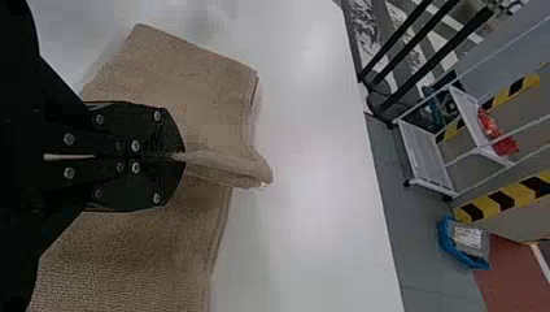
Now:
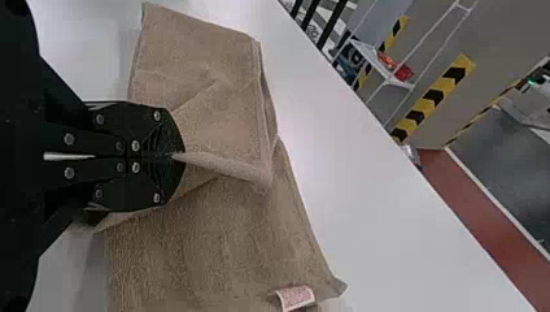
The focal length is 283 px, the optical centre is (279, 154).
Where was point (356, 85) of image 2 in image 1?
[440, 136]
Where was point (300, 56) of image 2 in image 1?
[332, 148]
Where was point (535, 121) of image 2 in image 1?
out of view
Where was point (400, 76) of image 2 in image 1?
[498, 148]
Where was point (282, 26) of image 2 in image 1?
[333, 91]
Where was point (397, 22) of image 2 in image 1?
[520, 80]
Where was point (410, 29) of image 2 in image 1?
[535, 94]
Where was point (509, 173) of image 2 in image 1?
out of view
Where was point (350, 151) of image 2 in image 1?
out of view
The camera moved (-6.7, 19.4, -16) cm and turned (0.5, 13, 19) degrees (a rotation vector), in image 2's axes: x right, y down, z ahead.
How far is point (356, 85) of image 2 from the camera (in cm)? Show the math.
Same point in image 1: (440, 136)
Lens distortion: small
Corrected for the turn = (440, 136) rotated by (-0.5, -13, -19) degrees = (352, 103)
Parallax in y = 103 - 85 = 18 px
Pixels from centre = 103 - 154 = -51 px
Depth = (focal length * move down - pixels from centre * move ahead) / parallax = (283 * 19.4 - (-51) * (-16)) / 18 = (5490.2 - 816) / 18 = 4674.2 / 18 = 259.7 cm
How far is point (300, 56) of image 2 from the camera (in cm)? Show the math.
Same point in image 1: (332, 148)
Lens distortion: small
Corrected for the turn = (332, 148) rotated by (-0.5, -13, -19) degrees = (264, 144)
Parallax in y = 144 - 56 = 88 px
Pixels from centre = 144 - 154 = -10 px
Depth = (focal length * move down - pixels from centre * move ahead) / parallax = (283 * 19.4 - (-10) * (-16)) / 88 = (5490.2 - 160) / 88 = 5330.2 / 88 = 60.6 cm
